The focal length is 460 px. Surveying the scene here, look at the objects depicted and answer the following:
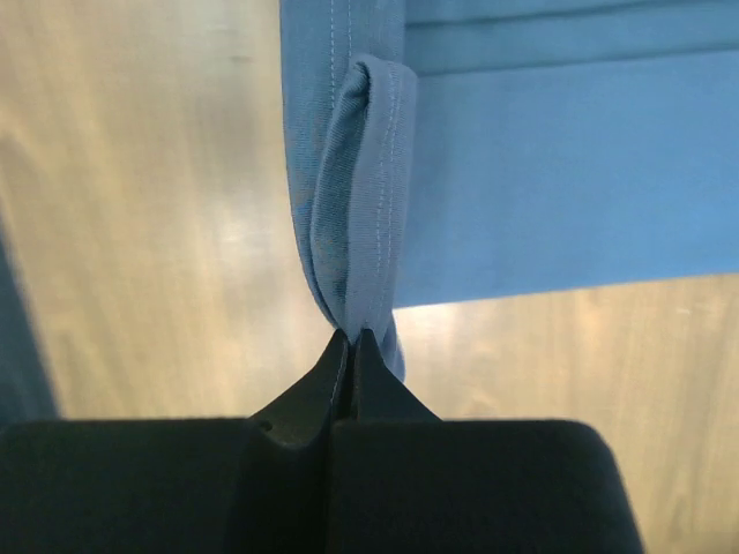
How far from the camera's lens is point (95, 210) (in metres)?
0.236

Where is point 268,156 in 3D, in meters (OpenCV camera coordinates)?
(-0.052, -0.062, 0.229)

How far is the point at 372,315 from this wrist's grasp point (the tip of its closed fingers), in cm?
0.9

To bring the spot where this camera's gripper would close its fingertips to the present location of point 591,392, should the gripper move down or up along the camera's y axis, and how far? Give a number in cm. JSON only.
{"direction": "down", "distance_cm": 5.1}

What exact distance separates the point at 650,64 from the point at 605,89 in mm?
23

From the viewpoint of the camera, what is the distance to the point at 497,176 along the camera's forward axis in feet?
0.751

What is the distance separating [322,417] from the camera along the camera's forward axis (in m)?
0.079

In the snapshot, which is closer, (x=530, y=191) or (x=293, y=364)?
(x=530, y=191)

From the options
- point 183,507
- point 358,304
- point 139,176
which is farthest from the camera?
point 139,176

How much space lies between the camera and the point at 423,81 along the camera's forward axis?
0.695 ft

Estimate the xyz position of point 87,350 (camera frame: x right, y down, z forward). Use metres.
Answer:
(-0.165, 0.041, 0.262)

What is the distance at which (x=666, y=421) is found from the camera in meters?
0.291

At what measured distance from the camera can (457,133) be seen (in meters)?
0.221

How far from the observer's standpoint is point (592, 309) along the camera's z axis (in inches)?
10.35

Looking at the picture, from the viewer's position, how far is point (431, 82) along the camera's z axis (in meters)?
0.212

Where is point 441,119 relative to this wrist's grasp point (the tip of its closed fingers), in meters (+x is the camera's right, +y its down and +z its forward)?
(0.039, -0.096, 0.069)

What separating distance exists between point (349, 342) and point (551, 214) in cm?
15.3

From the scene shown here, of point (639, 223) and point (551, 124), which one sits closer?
point (551, 124)

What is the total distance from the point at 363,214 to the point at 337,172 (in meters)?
0.015

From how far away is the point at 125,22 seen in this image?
207 millimetres

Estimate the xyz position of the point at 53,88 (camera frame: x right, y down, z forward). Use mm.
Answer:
(-152, -92, 216)

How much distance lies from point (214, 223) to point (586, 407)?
0.816ft

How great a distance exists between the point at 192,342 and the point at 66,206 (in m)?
0.097

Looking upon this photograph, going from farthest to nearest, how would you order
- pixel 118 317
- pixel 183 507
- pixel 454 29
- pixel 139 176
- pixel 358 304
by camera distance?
pixel 118 317 → pixel 139 176 → pixel 454 29 → pixel 358 304 → pixel 183 507

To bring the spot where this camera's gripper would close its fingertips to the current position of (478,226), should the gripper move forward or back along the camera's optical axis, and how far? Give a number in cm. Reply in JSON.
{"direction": "forward", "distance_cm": 8.9}

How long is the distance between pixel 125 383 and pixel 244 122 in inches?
6.66

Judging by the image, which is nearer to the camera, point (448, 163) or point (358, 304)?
point (358, 304)
